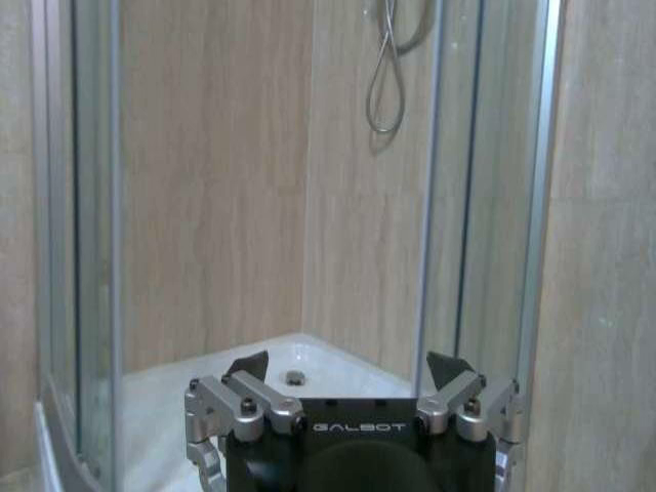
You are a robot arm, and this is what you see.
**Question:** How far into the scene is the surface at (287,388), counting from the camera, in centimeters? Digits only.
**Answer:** 97.2

